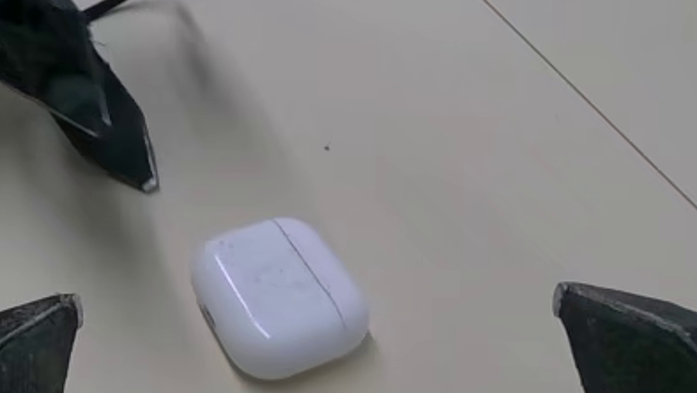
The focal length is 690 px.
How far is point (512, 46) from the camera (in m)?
0.356
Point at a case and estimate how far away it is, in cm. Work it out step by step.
Pixel: (280, 296)
Opposite edges: (212, 330), (342, 265)
Apparent size = sqrt((342 - 212)^2 + (330 - 265)^2) = 145 px
Actual size: about 4.7 cm
Depth = focal length * actual size / apparent size = 690 * 4.7 / 145 = 22.4 cm
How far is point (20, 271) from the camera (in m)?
0.232
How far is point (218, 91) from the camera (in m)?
0.311
